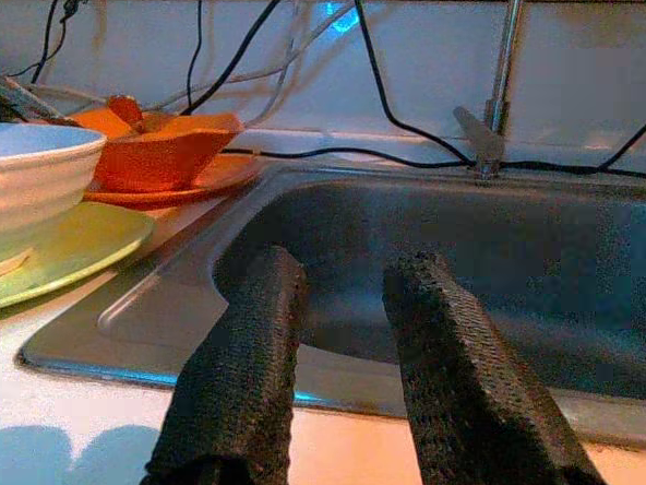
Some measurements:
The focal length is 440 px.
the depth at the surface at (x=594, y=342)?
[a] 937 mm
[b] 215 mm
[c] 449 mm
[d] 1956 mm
c
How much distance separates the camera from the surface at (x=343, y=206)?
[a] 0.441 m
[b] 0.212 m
a
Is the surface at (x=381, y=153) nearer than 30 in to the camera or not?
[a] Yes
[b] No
a
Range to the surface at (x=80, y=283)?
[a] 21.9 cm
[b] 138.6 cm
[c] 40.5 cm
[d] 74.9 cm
a
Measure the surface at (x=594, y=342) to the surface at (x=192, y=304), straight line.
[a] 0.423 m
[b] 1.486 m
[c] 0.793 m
a
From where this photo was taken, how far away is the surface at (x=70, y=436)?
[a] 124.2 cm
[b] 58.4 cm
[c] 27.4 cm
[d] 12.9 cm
d
